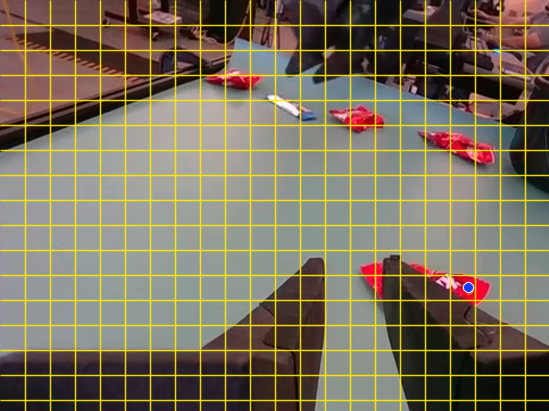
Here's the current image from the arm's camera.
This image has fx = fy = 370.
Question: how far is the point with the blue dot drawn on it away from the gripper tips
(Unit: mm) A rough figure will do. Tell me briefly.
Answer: Around 214 millimetres to the point with the blue dot drawn on it.

